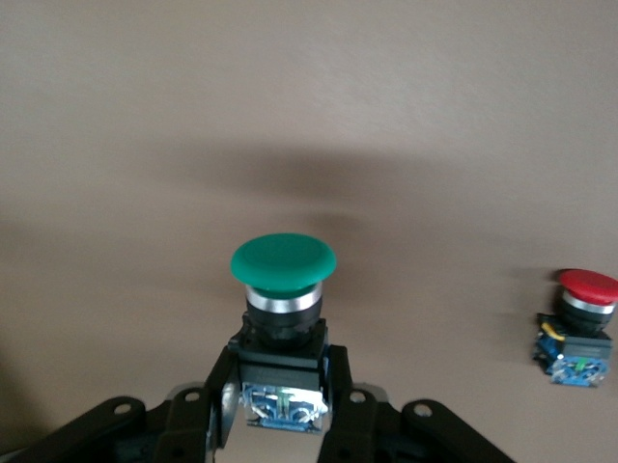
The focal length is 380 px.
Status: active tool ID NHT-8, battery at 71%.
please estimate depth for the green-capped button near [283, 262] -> 14 centimetres
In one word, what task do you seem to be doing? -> Grasping
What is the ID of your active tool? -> My active tool ID is NHT-8.
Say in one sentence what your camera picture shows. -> My black gripper is holding a push button with a green mushroom-shaped cap above a plain beige surface, and a similar button with a red cap is off to the right.
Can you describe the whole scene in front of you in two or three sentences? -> Two black gripper fingers reach up from the bottom of the view, with a green-capped push button between them. A second button with a red cap sits on its own at the right edge. The background is a plain beige surface with soft shadows across it.
